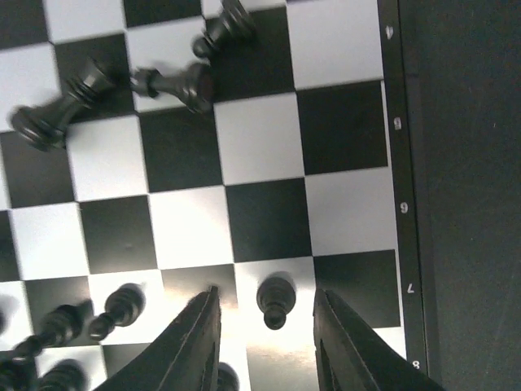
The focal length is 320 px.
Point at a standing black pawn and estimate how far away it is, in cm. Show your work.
Pixel: (275, 300)
Endpoints: (258, 308), (296, 293)
Apparent size = sqrt((296 - 258)**2 + (308 - 293)**2) = 41 px
True size ~ 1.5 cm
Depth = focal length * true size / apparent size = 320 * 1.5 / 41 = 11.7 cm
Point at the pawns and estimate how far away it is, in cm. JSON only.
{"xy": [118, 309], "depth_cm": 12.4}
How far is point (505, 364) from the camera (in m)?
0.137
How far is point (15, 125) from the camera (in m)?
0.113
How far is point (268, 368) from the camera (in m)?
0.131
